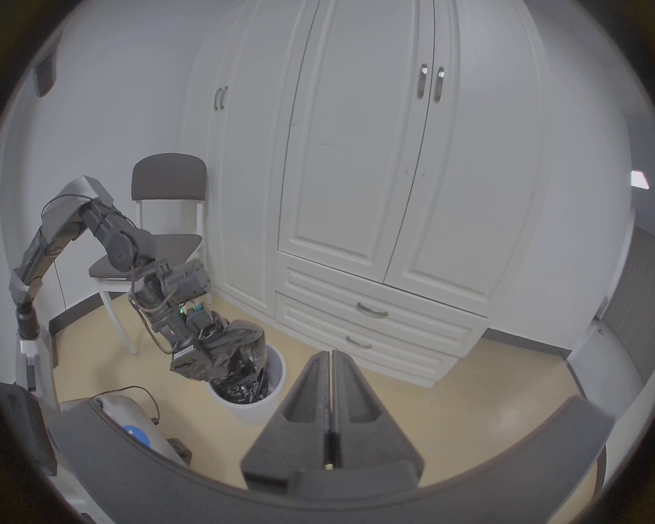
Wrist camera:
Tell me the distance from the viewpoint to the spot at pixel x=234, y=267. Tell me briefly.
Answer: About 80.4 cm.
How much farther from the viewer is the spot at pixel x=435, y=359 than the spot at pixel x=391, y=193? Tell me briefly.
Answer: Approximately 11.6 cm.
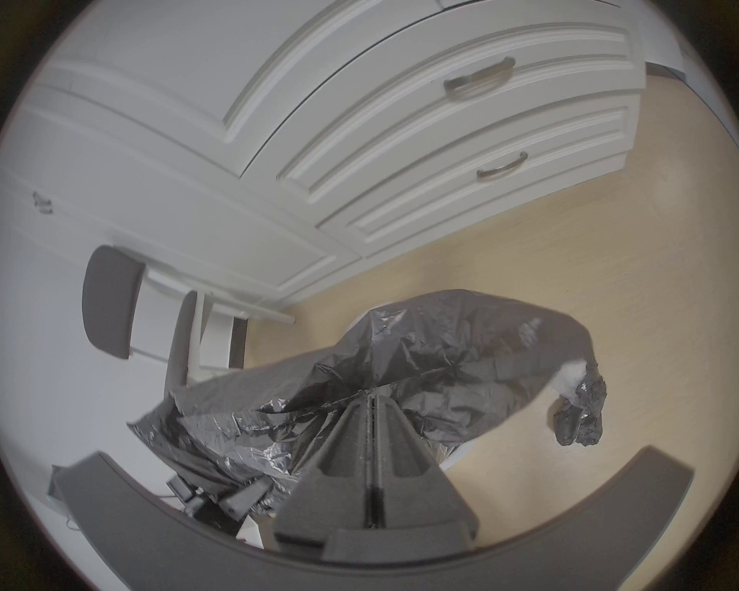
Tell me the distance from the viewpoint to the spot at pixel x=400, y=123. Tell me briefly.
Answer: About 23.3 cm.
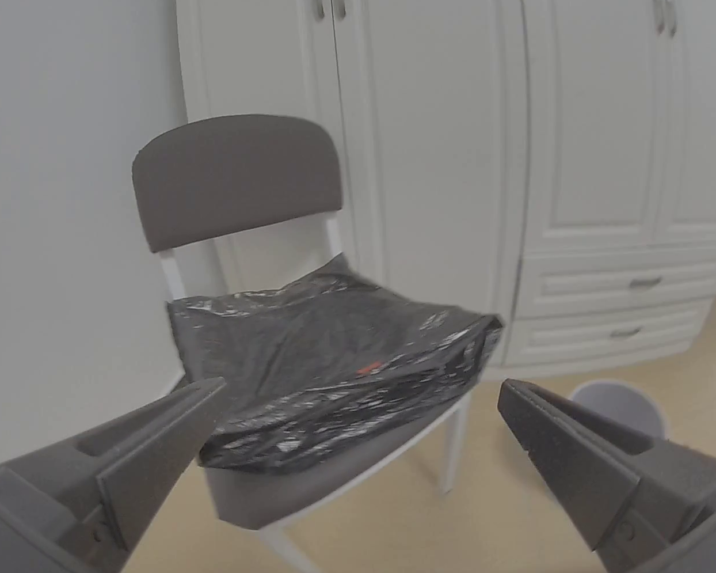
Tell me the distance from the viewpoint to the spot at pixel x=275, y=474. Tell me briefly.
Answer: About 28.7 cm.
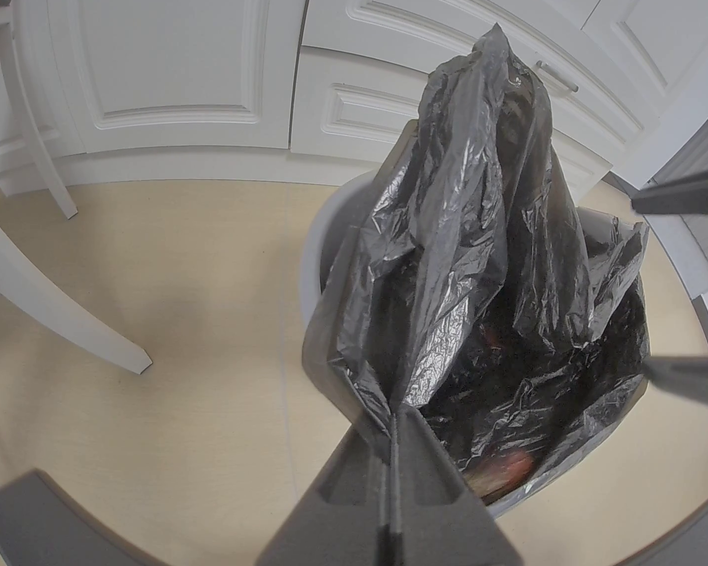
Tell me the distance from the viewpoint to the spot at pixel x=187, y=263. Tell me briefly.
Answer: About 37.0 cm.
